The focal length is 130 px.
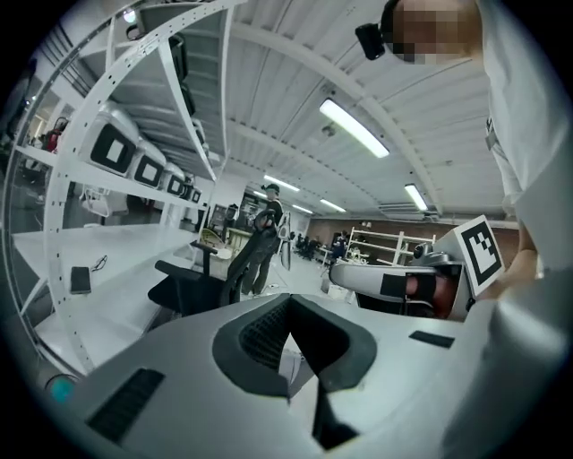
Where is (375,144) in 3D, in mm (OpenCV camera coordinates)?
(1216, -1160, 1524)

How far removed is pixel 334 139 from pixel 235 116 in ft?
6.56

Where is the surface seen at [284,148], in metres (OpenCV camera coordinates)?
(-0.092, -1.791, 2.795)

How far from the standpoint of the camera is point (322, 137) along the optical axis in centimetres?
179.6

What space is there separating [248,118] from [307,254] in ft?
16.14

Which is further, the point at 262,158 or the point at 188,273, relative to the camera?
the point at 262,158

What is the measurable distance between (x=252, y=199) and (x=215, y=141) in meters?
4.01

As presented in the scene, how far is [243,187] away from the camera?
5495 mm

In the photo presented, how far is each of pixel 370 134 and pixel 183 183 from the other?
2.21m

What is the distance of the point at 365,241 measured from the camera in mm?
4663

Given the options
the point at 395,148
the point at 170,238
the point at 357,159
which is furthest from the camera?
the point at 357,159

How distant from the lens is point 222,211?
5.22m

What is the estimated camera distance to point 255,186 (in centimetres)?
558.9

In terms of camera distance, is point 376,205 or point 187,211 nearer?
point 376,205

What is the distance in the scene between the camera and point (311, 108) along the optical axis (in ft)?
5.45

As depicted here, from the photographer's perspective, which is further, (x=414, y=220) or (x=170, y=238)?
(x=414, y=220)

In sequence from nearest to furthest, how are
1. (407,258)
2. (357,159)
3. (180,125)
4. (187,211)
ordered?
(180,125)
(357,159)
(407,258)
(187,211)

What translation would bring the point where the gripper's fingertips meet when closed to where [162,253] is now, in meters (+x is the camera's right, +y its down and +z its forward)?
(-0.859, 0.119, 0.605)

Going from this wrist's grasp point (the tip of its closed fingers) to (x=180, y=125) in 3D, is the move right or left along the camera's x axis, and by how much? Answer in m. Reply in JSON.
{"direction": "left", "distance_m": 0.622}

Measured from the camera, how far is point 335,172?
3.34m

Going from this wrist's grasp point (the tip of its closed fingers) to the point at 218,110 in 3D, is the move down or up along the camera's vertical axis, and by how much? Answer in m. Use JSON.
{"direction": "up", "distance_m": 1.069}

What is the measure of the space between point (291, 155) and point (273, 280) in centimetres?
278.9

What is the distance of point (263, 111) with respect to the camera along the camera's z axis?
6.377ft

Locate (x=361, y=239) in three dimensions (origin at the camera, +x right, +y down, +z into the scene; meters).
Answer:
(2.774, 0.457, 4.784)

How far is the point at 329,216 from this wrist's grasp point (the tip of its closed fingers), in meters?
5.85

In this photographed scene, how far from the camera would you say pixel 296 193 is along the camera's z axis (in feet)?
16.53

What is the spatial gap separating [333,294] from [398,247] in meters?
2.58
